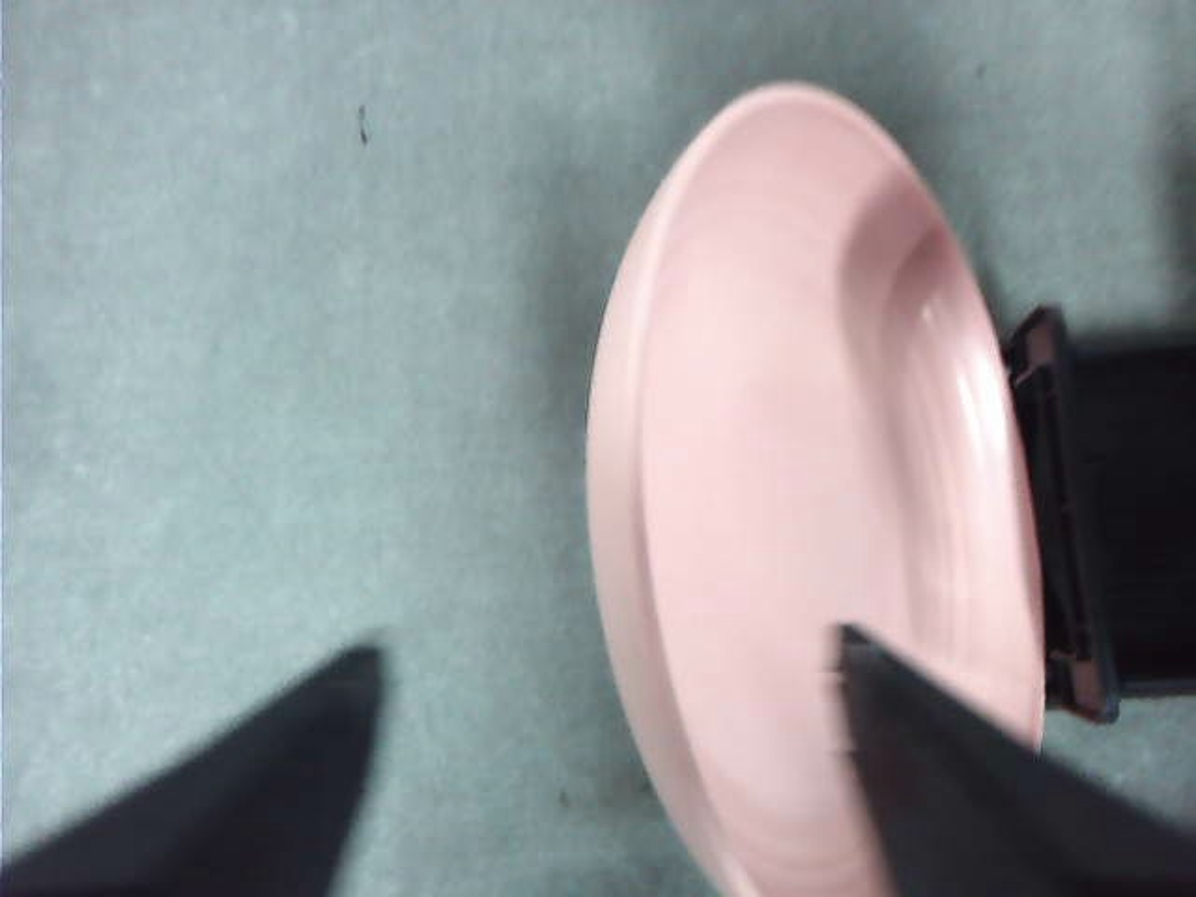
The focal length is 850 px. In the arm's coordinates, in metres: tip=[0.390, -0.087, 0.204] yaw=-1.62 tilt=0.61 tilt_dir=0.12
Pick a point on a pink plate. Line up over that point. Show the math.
Pink plate: at (804, 458)
Spot straight below the gripper: (628, 653)
Error right in the image: about 0.040 m
Error up in the image: about 0.054 m
Image right, in the arm's axes = (cos(yaw), sin(yaw)) = (cos(-1.62), sin(-1.62)) = (-0.049, -0.999)
Image up, in the arm's axes = (-sin(yaw), cos(yaw)) = (0.999, -0.049)
Move = error right * image right + error up * image up = 0.040 * (-0.049, -0.999) + 0.054 * (0.999, -0.049) = (0.052, -0.043) m
New position = tip + move = (0.390, -0.087) + (0.052, -0.043) = (0.442, -0.130) m
Length of the move = sqrt(0.052^2 + (-0.043)^2) = 0.067 m
Lined up already (within 0.02 m)? 0.067 >= 0.02, so no
